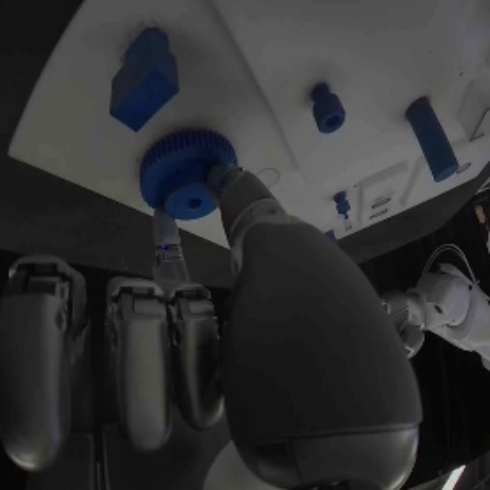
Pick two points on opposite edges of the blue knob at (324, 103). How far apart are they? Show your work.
Real span ≈ 1.7 cm
Opposite edges: (317, 86), (335, 130)
Apparent span = √((335 - 317)² + (130 - 86)²) = 48 px
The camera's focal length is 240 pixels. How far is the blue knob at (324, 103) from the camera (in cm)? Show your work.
Depth = focal length · real span / apparent span = 240 · 1.7 / 48 = 8.5 cm
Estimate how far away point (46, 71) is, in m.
0.069
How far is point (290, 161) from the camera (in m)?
0.159
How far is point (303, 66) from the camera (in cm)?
8.1
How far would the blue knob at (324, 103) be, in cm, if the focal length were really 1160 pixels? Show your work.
Depth = focal length · real span / apparent span = 1160 · 1.7 / 48 = 41.1 cm
